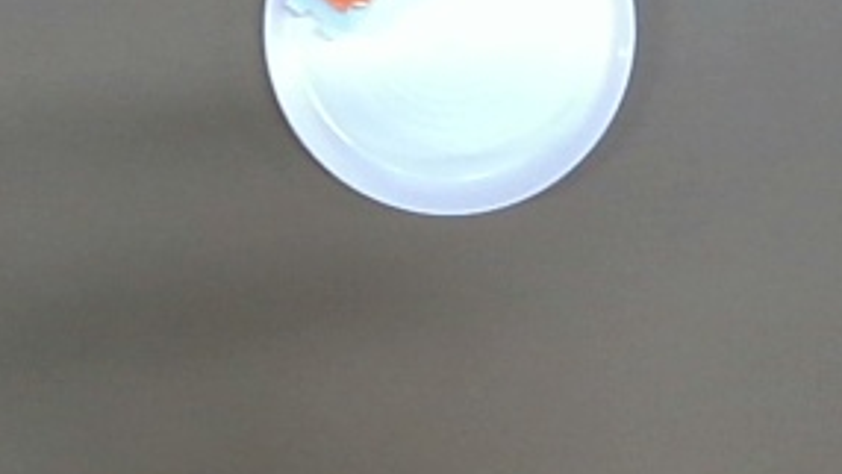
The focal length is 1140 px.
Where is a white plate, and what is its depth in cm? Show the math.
Location: (493, 101)
Edges: (263, 30), (637, 30)
Apparent size = 637 - 263 = 374 px
Actual size: about 18.6 cm
Distance = focal length * actual size / apparent size = 1140 * 18.6 / 374 = 56.7 cm
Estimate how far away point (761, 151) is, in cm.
58.8
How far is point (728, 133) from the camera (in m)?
0.586
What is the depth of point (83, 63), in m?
0.593
